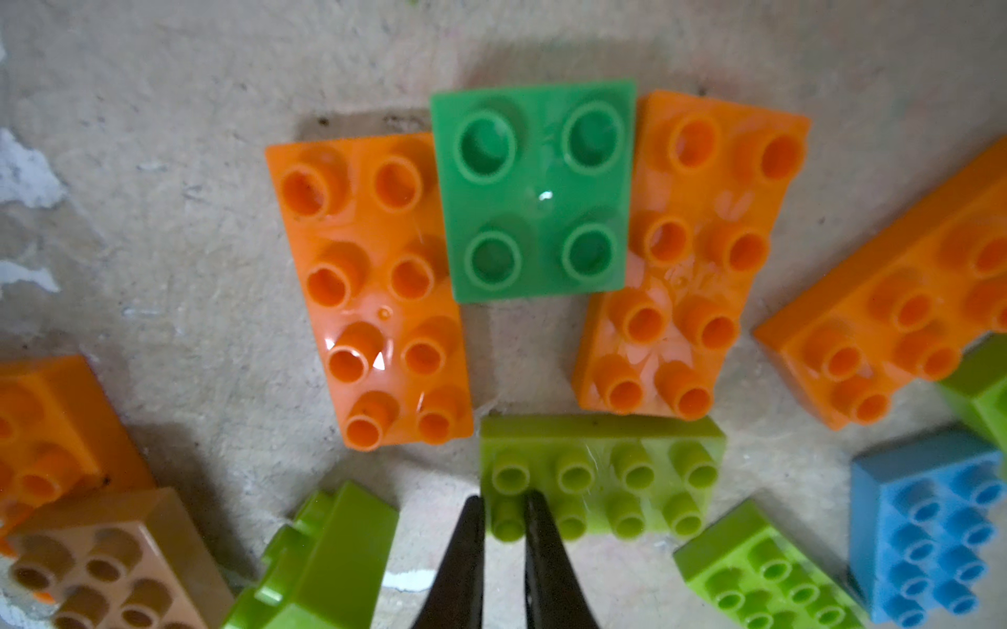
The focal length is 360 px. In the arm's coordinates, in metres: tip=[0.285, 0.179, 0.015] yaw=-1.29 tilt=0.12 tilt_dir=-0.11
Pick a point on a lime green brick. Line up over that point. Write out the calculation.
Lime green brick: pixel (327, 553)
Where the gripper would land: (503, 514)
Error right in the picture: about -0.043 m
Error up in the picture: about 0.001 m
Picture right, in the arm's axes = (cos(yaw), sin(yaw)) = (cos(-1.29), sin(-1.29)) = (0.277, -0.961)
Picture up, in the arm's axes = (-sin(yaw), cos(yaw)) = (0.961, 0.277)
Move = error right * picture right + error up * picture up = -0.043 * (0.277, -0.961) + 0.001 * (0.961, 0.277) = (-0.011, 0.042) m
New position = tip + move = (0.285, 0.179) + (-0.011, 0.042) = (0.274, 0.221) m
Length of the move = sqrt((-0.011)^2 + 0.042^2) = 0.043 m
Lined up already (within 0.02 m)? 0.043 >= 0.02, so no
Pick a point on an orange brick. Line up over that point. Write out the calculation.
Orange brick: pixel (718, 160)
Where the gripper would land: (503, 514)
Error right in the picture: about 0.038 m
Error up in the picture: about 0.083 m
Picture right, in the arm's axes = (cos(yaw), sin(yaw)) = (cos(-1.29), sin(-1.29)) = (0.277, -0.961)
Picture up, in the arm's axes = (-sin(yaw), cos(yaw)) = (0.961, 0.277)
Move = error right * picture right + error up * picture up = 0.038 * (0.277, -0.961) + 0.083 * (0.961, 0.277) = (0.090, -0.014) m
New position = tip + move = (0.285, 0.179) + (0.090, -0.014) = (0.375, 0.165) m
Length of the move = sqrt(0.090^2 + (-0.014)^2) = 0.091 m
Lined up already (within 0.02 m)? 0.091 >= 0.02, so no
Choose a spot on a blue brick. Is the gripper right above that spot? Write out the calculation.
Blue brick: pixel (910, 564)
Where the gripper would land: (503, 514)
Error right in the picture: about 0.128 m
Error up in the picture: about -0.026 m
Picture right, in the arm's axes = (cos(yaw), sin(yaw)) = (cos(-1.29), sin(-1.29)) = (0.277, -0.961)
Picture up, in the arm's axes = (-sin(yaw), cos(yaw)) = (0.961, 0.277)
Move = error right * picture right + error up * picture up = 0.128 * (0.277, -0.961) + (-0.026) * (0.961, 0.277) = (0.010, -0.130) m
New position = tip + move = (0.285, 0.179) + (0.010, -0.130) = (0.295, 0.049) m
Length of the move = sqrt(0.010^2 + (-0.130)^2) = 0.130 m
Lined up (within 0.02 m)? 0.130 >= 0.02, so no
